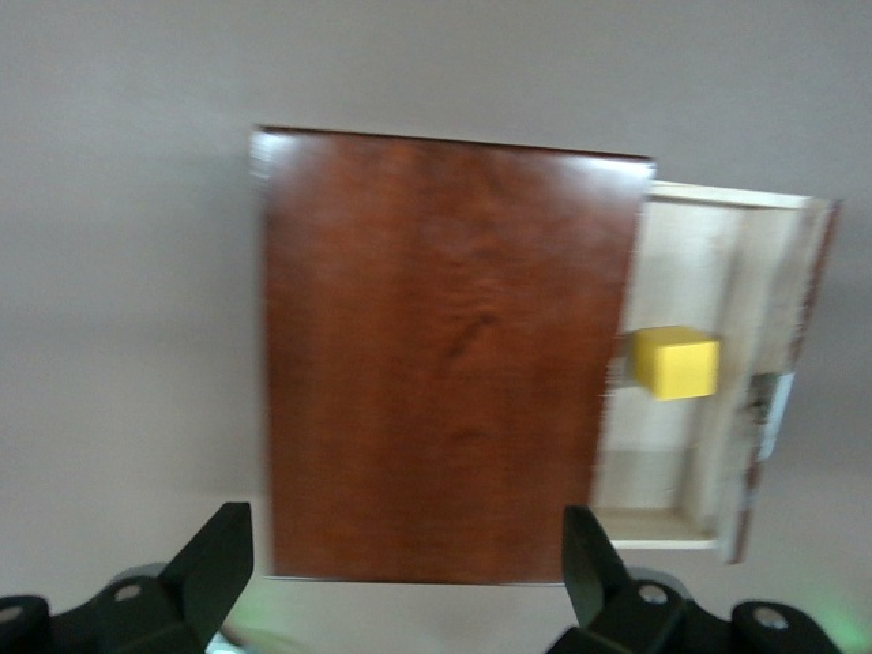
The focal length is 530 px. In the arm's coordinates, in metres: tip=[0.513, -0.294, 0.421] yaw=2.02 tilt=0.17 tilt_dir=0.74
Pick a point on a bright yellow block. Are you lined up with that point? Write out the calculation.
Bright yellow block: pixel (673, 357)
Going straight down, the gripper lands at: (410, 345)
Gap right in the image ≈ 0.203 m
Gap up in the image ≈ -0.023 m
Image right, in the arm's axes = (cos(yaw), sin(yaw)) = (cos(2.02), sin(2.02)) = (-0.434, 0.901)
Image up, in the arm's axes = (-sin(yaw), cos(yaw)) = (-0.901, -0.434)
Move = gap right × image right + gap up × image up = 0.203 × (-0.434, 0.901) + (-0.023) × (-0.901, -0.434) = (-0.067, 0.193) m
Target = tip + move = (0.513, -0.294) + (-0.067, 0.193) = (0.446, -0.101) m
Distance to move = √((-0.067)² + 0.193²) = 0.204 m
Lined up (within 0.02 m)? 0.204 ≥ 0.02, so no
